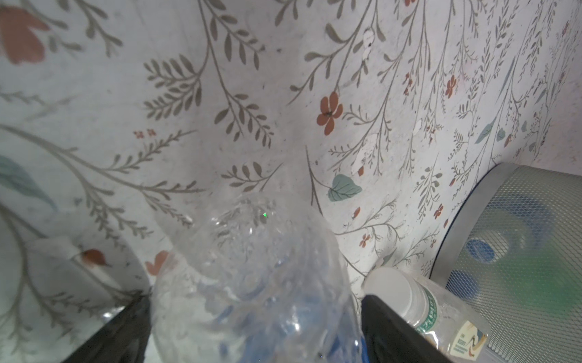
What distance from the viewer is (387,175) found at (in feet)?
0.586

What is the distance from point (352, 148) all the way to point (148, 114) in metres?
0.111

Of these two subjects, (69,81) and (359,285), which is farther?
(359,285)

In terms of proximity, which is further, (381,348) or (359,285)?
(359,285)

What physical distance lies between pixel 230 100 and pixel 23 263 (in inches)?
3.36

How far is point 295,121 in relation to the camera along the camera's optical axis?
11.0 centimetres

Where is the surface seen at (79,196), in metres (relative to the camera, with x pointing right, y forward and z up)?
(-0.069, 0.065, -0.005)

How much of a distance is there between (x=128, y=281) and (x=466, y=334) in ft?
0.904

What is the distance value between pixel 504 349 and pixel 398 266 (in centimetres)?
15.3

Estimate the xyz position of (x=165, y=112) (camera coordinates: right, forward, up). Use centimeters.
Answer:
(-4.4, 7.4, 2.3)

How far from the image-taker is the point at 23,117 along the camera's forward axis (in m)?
0.052

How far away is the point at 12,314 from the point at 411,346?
0.419 feet

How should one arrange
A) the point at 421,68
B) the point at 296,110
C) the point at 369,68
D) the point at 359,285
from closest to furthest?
the point at 296,110
the point at 369,68
the point at 421,68
the point at 359,285

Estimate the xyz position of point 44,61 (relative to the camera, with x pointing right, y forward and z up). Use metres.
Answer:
(-0.066, 0.052, 0.030)

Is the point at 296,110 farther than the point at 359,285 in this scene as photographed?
No

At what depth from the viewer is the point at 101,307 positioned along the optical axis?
81mm

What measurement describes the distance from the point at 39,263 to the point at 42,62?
0.194 ft

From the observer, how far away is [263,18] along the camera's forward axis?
0.085 metres

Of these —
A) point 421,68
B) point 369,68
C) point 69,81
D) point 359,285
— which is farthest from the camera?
point 359,285

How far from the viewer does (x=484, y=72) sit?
219 mm

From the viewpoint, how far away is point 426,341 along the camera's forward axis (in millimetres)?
75

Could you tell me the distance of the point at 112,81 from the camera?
6.2 cm

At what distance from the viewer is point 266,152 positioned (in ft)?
0.345
